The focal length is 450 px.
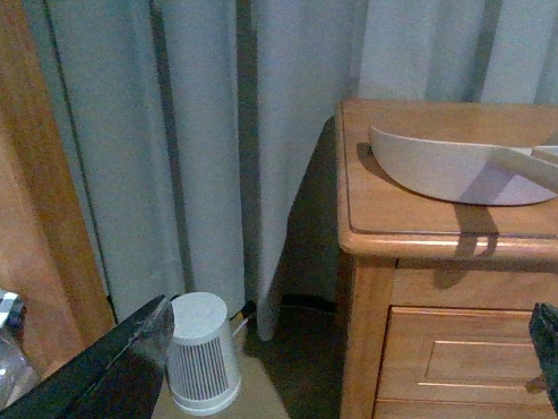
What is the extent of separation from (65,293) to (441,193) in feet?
1.149

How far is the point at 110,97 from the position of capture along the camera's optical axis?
743 millimetres

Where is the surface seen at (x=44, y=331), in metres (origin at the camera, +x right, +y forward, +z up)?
(-0.198, 0.391, -0.103)

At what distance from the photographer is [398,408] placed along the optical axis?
1.764ft

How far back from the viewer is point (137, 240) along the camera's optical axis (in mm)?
881

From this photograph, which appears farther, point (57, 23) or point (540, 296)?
point (57, 23)

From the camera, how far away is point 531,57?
66.0 centimetres

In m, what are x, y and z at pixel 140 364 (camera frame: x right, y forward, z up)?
(-0.026, 0.087, -0.029)

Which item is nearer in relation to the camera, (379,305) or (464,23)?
(379,305)

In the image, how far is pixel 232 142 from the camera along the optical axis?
77.4cm

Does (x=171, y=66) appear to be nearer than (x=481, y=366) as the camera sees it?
No

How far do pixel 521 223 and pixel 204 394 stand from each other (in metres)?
0.621

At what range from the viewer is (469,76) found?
0.707 meters

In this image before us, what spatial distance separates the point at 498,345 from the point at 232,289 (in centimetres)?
54.6

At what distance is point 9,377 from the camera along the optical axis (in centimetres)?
33.9

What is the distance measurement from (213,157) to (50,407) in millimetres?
707

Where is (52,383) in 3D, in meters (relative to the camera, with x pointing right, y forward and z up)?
(-0.036, 0.074, -0.028)

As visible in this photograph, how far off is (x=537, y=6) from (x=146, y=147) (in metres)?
0.658

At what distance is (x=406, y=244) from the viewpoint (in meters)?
0.398

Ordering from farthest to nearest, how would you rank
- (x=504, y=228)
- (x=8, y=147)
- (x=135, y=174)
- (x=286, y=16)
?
(x=135, y=174), (x=286, y=16), (x=504, y=228), (x=8, y=147)

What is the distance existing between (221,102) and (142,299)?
457mm

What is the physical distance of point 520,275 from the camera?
0.417 metres

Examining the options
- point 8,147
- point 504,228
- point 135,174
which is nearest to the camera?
point 8,147
